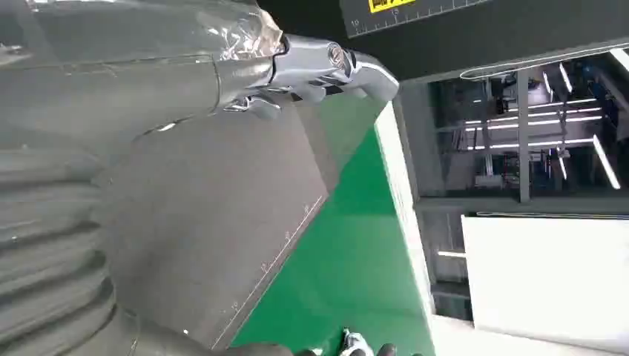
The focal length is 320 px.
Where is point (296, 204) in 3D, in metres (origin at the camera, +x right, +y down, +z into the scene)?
(-0.027, 0.028, 0.363)

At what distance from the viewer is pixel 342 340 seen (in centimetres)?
48.2

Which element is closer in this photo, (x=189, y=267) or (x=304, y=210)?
(x=189, y=267)

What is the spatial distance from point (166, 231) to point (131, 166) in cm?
5.1

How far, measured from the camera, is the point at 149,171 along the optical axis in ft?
0.697

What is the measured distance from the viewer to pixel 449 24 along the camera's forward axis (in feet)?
0.806

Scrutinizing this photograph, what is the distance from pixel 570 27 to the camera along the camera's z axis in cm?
21.4

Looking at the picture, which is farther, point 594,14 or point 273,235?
point 273,235

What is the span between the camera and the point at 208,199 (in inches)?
10.07

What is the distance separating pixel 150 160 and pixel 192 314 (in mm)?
118

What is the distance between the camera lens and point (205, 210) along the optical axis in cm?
25.2

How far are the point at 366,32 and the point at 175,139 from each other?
0.600ft

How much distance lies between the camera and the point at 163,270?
0.217 m

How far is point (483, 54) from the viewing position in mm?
246

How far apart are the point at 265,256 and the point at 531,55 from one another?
11.15 inches

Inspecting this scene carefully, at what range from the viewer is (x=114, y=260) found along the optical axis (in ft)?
0.618

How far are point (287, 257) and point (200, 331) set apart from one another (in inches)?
4.96

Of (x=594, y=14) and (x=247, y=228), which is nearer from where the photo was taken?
(x=594, y=14)

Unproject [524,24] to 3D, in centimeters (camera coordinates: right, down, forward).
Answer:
(14.7, -11.2, 22.5)

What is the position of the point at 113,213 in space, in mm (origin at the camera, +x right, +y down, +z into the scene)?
(-124, 20, 189)

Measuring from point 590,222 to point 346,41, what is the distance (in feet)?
6.648
